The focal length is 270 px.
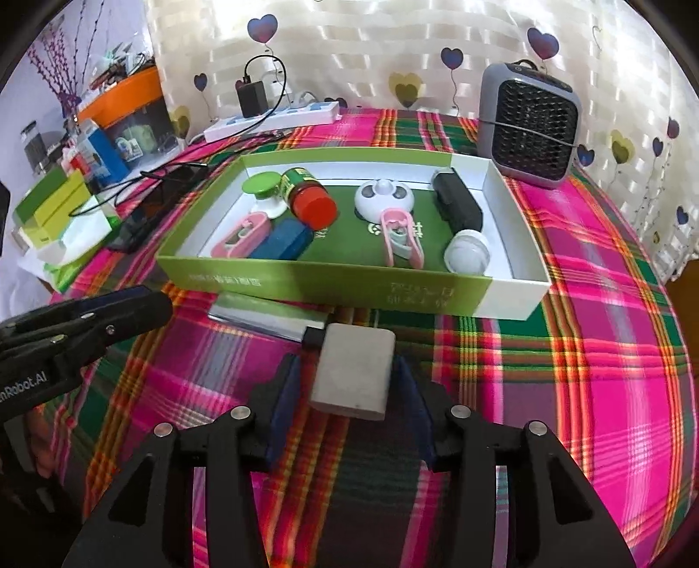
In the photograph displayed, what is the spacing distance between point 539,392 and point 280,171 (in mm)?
273

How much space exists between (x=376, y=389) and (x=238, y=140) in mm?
449

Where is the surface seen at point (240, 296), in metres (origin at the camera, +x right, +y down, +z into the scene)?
(-0.064, 0.002, 0.152)

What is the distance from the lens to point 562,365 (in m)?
0.12

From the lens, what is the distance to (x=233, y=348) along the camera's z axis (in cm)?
14.2

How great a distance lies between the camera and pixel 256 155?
0.23 m

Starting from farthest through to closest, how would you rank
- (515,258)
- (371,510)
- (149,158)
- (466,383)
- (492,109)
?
(149,158)
(492,109)
(515,258)
(466,383)
(371,510)

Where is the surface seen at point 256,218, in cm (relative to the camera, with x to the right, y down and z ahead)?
(-6.8, -5.6, 18.8)

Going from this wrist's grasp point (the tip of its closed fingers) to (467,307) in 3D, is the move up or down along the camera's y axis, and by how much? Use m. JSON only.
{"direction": "up", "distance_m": 0.029}

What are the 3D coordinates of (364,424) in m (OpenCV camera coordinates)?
(0.008, 0.061, 0.113)

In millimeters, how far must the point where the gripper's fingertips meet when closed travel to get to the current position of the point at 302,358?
25

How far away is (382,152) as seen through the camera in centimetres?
21.1

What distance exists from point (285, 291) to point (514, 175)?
264 mm

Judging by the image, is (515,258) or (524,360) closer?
(524,360)

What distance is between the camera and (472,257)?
142mm

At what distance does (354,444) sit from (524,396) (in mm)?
90

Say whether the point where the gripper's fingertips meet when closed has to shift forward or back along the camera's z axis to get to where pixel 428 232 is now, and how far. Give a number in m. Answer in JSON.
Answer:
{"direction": "forward", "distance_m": 0.057}

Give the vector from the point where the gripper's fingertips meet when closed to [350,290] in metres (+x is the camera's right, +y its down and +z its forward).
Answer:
(0.000, -0.038, 0.010)

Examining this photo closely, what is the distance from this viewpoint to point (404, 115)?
39.4 centimetres

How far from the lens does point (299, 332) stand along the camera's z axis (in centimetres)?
13.5

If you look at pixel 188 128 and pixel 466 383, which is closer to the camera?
pixel 466 383

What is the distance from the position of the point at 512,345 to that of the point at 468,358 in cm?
2.9

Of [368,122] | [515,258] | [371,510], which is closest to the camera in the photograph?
[371,510]

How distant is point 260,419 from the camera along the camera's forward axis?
0.242 feet

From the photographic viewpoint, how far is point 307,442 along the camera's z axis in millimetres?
109

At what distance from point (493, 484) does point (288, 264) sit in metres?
0.12

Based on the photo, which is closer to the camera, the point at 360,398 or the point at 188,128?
the point at 360,398
